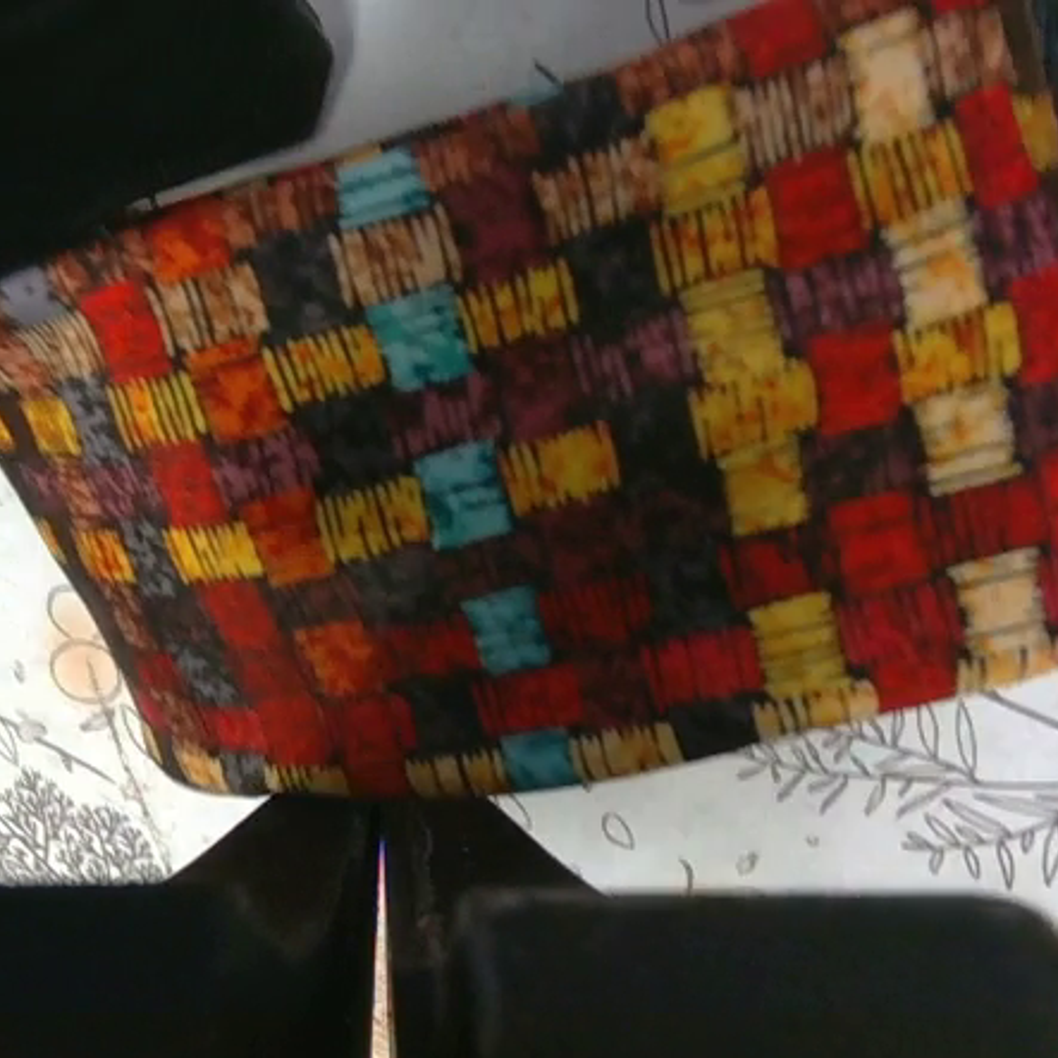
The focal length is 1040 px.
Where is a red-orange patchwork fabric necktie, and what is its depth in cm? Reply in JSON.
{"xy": [562, 447], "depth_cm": 7.6}
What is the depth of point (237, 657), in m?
0.09
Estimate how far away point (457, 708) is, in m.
0.09
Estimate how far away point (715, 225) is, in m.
0.07
